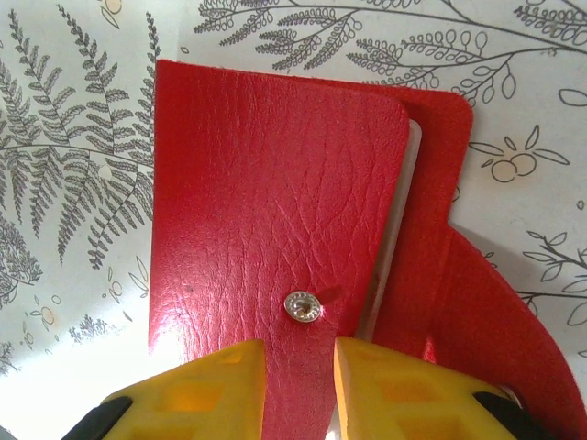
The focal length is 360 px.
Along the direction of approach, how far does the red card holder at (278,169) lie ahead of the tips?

0.6 in

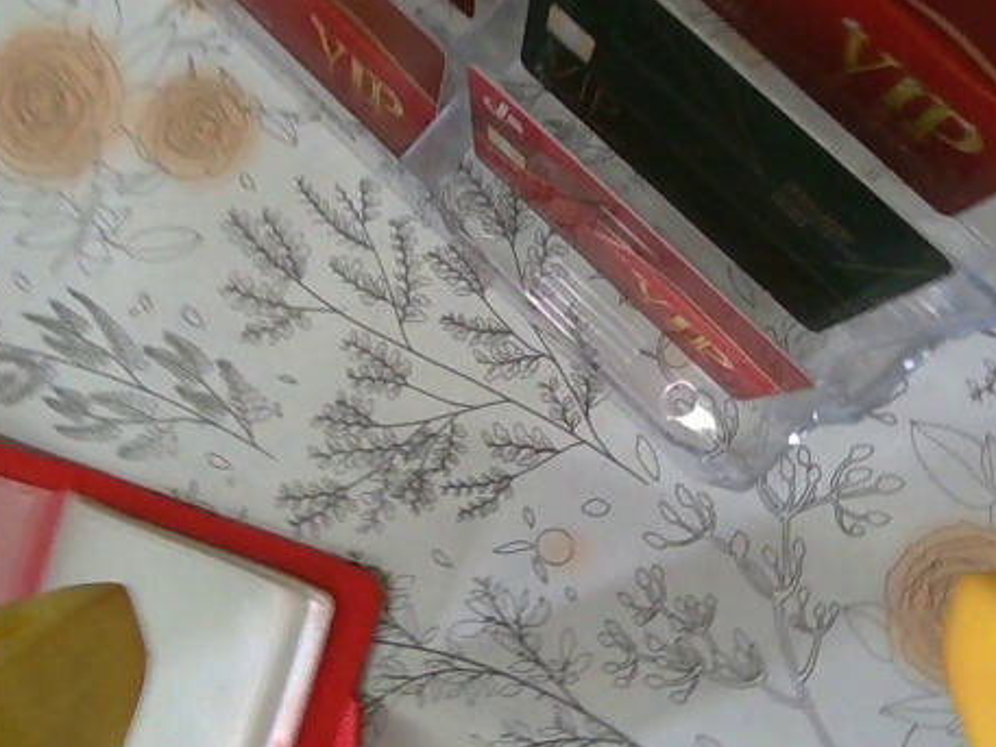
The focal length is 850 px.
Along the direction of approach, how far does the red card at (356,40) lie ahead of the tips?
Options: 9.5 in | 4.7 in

4.7 in

